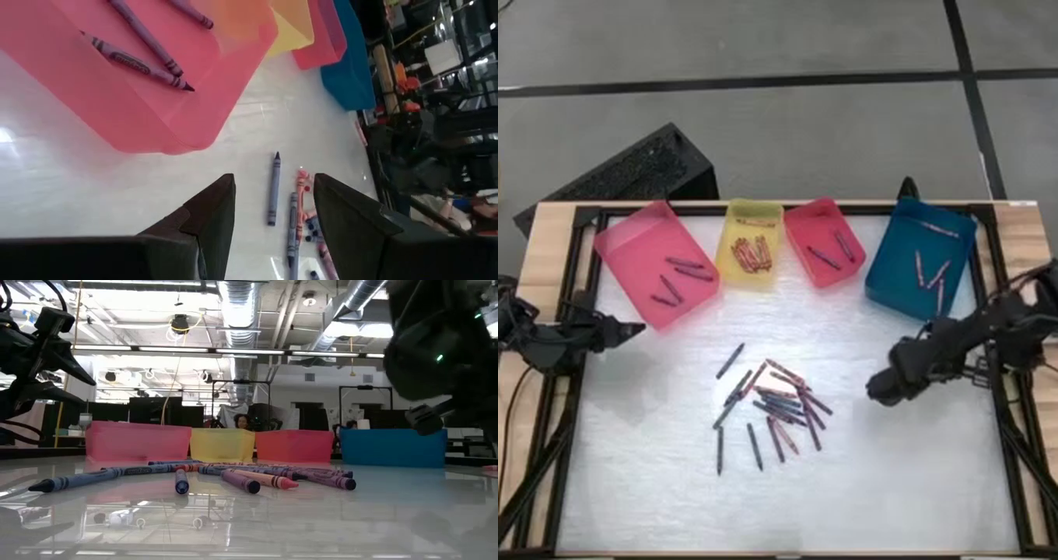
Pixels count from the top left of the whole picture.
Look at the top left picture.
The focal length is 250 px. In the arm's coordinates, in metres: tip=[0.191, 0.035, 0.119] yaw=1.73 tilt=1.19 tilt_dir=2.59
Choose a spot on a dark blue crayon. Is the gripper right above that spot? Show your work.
Dark blue crayon: at (273, 189)
Spot straight below the gripper: (124, 209)
Error right in the picture ≈ 0.171 m
Error up in the picture ≈ 0.047 m
Picture right, in the arm's axes = (cos(yaw), sin(yaw)) = (cos(1.73), sin(1.73)) = (-0.159, 0.987)
Picture up, in the arm's axes = (-sin(yaw), cos(yaw)) = (-0.987, -0.159)
Move = error right · picture right + error up · picture up = 0.171 · (-0.159, 0.987) + 0.047 · (-0.987, -0.159) = (-0.074, 0.161) m
Target = tip + move = (0.191, 0.035) + (-0.074, 0.161) = (0.117, 0.196) m
Distance to move = √((-0.074)² + 0.161²) = 0.177 m
Lined up (within 0.02 m)? 0.177 ≥ 0.02, so no
